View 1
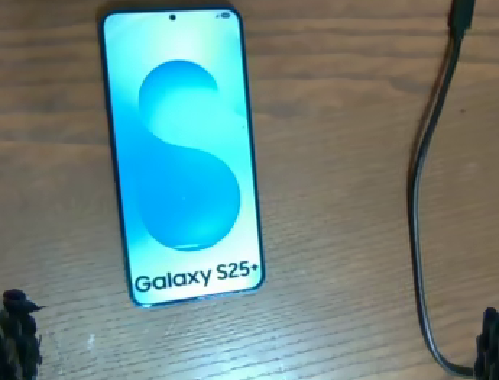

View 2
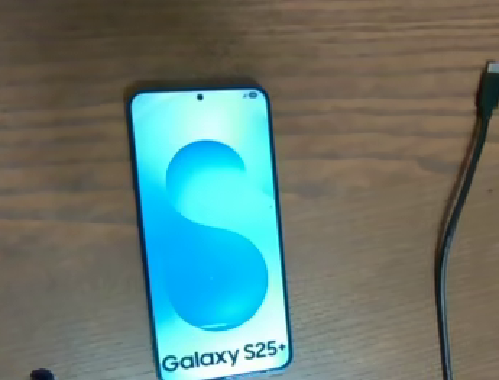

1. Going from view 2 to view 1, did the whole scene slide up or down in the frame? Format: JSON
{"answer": "up"}
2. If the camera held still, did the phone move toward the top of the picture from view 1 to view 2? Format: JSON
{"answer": "no"}
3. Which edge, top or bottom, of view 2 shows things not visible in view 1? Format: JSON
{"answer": "top"}
